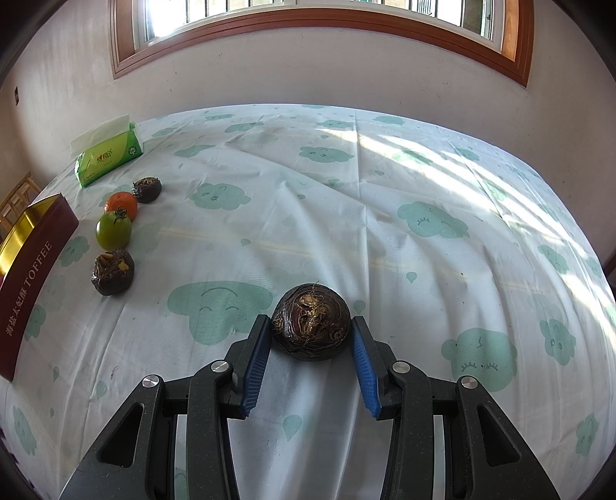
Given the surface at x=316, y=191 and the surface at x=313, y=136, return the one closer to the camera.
the surface at x=316, y=191
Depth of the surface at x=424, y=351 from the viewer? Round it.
5 in
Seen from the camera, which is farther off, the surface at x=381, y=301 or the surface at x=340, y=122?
the surface at x=340, y=122
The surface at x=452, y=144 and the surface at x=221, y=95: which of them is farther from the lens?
the surface at x=221, y=95
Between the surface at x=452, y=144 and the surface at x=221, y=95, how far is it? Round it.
28 in
